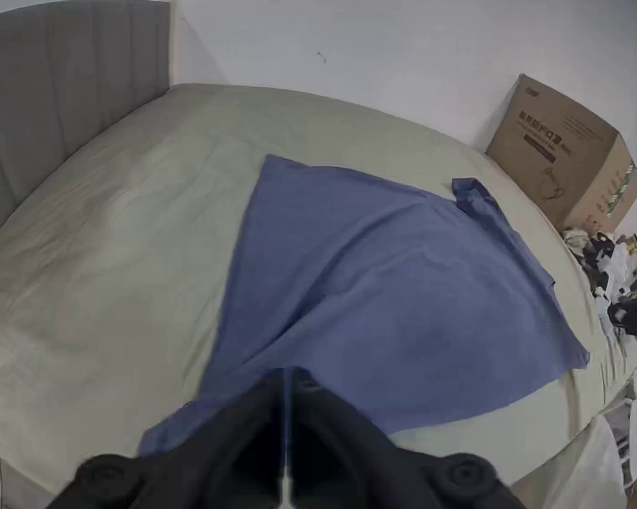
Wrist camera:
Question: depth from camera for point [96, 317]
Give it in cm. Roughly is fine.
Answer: 18 centimetres

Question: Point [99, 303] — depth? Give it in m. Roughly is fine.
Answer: 0.19 metres

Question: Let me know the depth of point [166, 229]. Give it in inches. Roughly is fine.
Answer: 11 inches

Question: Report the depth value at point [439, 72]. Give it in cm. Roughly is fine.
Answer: 85 centimetres

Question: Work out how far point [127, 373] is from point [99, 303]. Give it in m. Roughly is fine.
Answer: 0.08 metres

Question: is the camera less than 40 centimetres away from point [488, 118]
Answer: no

